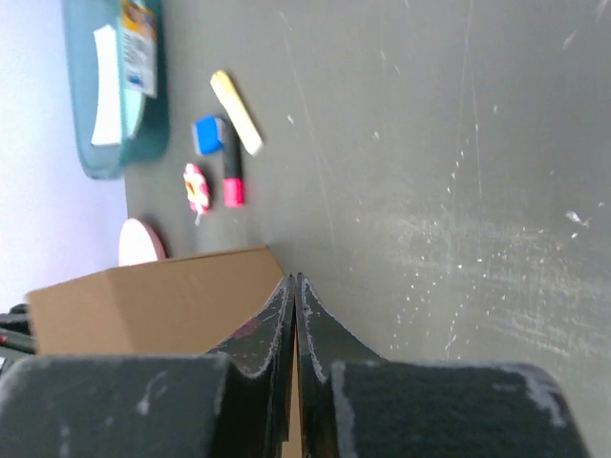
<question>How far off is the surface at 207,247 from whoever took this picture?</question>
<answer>554 millimeters</answer>
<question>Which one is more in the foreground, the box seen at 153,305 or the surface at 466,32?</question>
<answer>the surface at 466,32</answer>
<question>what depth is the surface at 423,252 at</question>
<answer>301 millimeters</answer>
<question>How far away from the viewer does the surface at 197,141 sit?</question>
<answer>500 millimeters</answer>
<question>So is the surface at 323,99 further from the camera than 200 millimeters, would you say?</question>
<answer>yes</answer>
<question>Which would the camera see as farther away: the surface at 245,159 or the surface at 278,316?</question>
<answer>the surface at 245,159</answer>
